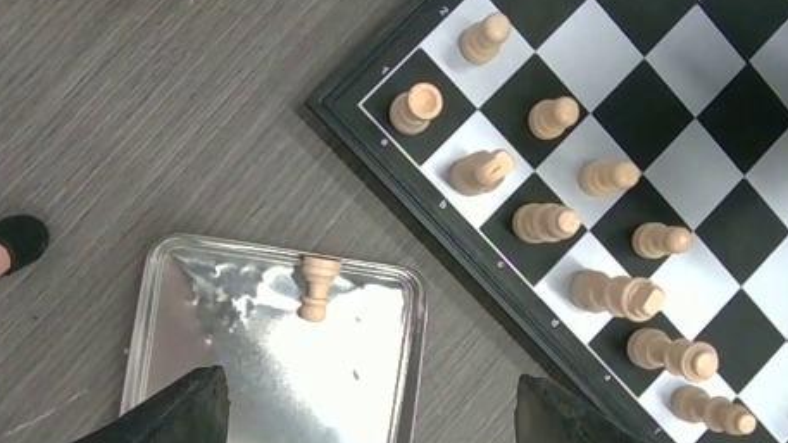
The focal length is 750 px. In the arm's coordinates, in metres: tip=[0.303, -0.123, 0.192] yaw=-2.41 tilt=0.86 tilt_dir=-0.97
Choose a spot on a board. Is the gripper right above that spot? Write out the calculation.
Board: at (744, 11)
Going straight down, the gripper lands at: (308, 327)
Error right in the picture: about 0.194 m
Error up in the picture: about 0.141 m
Picture right, in the arm's axes = (cos(yaw), sin(yaw)) = (cos(-2.41), sin(-2.41)) = (-0.744, -0.668)
Picture up, in the arm's axes = (-sin(yaw), cos(yaw)) = (0.668, -0.744)
Move = error right * picture right + error up * picture up = 0.194 * (-0.744, -0.668) + 0.141 * (0.668, -0.744) = (-0.050, -0.234) m
Goal = tip + move = (0.303, -0.123) + (-0.050, -0.234) = (0.253, -0.357) m
Length of the move = sqrt((-0.050)^2 + (-0.234)^2) = 0.239 m
Lined up (within 0.02 m)? 0.239 >= 0.02, so no
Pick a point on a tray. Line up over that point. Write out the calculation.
Tray: at (323, 376)
Going straight down, the gripper lands at: (308, 327)
Error right in the picture: about 0.007 m
Error up in the picture: about -0.022 m
Picture right, in the arm's axes = (cos(yaw), sin(yaw)) = (cos(-2.41), sin(-2.41)) = (-0.744, -0.668)
Picture up, in the arm's axes = (-sin(yaw), cos(yaw)) = (0.668, -0.744)
Move = error right * picture right + error up * picture up = 0.007 * (-0.744, -0.668) + (-0.022) * (0.668, -0.744) = (-0.020, 0.012) m
Goal = tip + move = (0.303, -0.123) + (-0.020, 0.012) = (0.283, -0.111) m
Length of the move = sqrt((-0.020)^2 + 0.012^2) = 0.023 m
Already lined up (within 0.02 m)? 0.023 >= 0.02, so no
